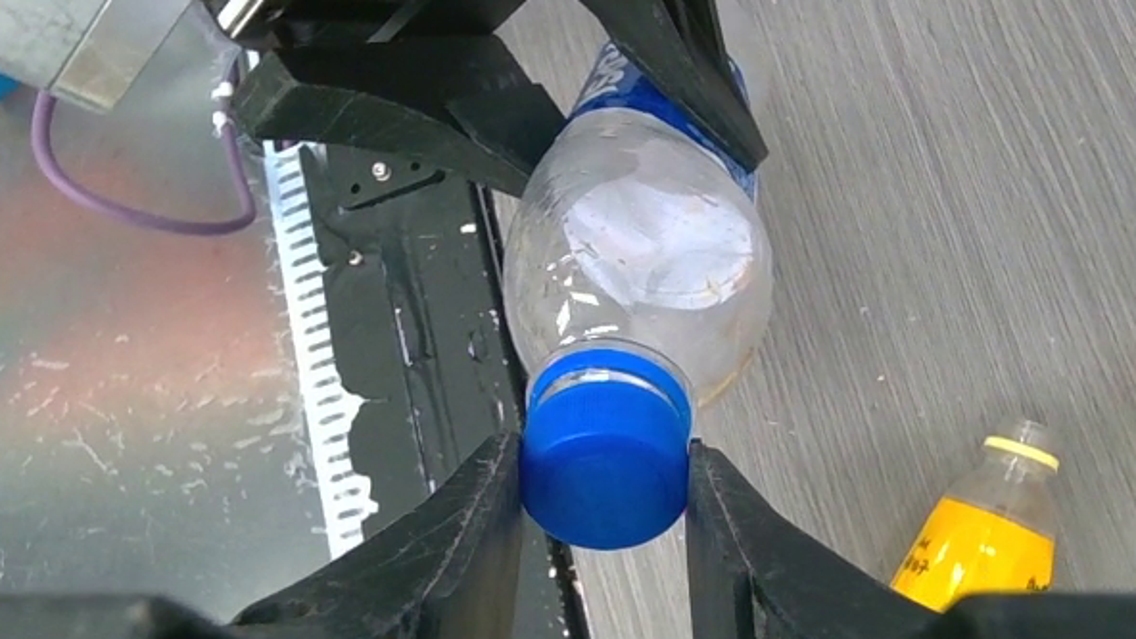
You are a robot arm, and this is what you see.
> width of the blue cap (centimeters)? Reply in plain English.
Best guess: 2.7 centimeters.
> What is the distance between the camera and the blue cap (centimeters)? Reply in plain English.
Its depth is about 13.2 centimeters.
